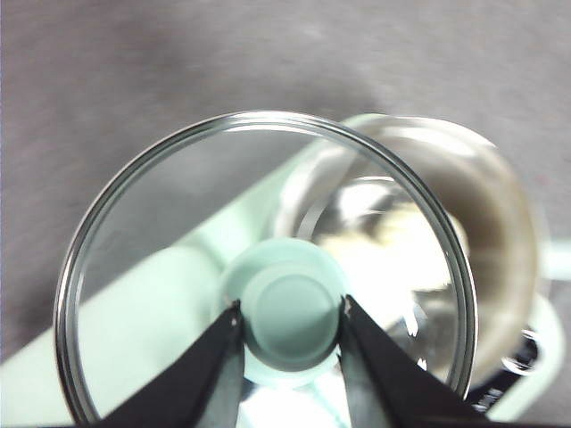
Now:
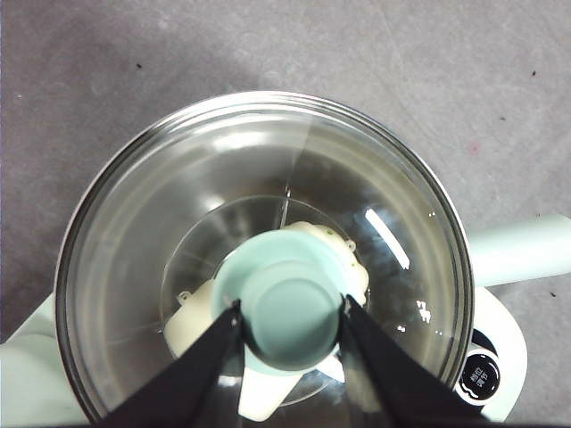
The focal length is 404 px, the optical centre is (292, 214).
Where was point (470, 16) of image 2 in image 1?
[557, 74]
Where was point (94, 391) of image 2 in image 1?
moved
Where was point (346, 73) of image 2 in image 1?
[450, 98]
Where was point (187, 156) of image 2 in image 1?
[378, 131]
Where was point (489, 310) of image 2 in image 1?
[538, 305]
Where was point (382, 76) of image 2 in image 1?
[478, 106]
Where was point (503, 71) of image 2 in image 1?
out of view
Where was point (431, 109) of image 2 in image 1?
[512, 141]
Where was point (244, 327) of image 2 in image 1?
on the gripper
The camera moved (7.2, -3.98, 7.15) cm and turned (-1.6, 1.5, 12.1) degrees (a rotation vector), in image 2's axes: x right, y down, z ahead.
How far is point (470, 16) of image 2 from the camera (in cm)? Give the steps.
Match in image 1: (557, 74)
Lens distortion: small
With the camera's turn undone = (557, 74) rotated by (1.6, -1.5, -12.1) degrees = (509, 12)
Disparity in x = 509 − 470 = 39 px
Pixels from centre = 509 − 292 = 217 px
Depth = (focal length × move right − pixels from centre × move ahead) / disparity = (404 × 7.2 − 217 × 7.15) / 39 = (2908.8 − 1551.55) / 39 = 1357.25 / 39 = 34.8 cm
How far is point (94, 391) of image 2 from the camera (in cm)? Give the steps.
Match in image 1: it moved, so can't triangulate
Estimated depth ≈ 14.5 cm
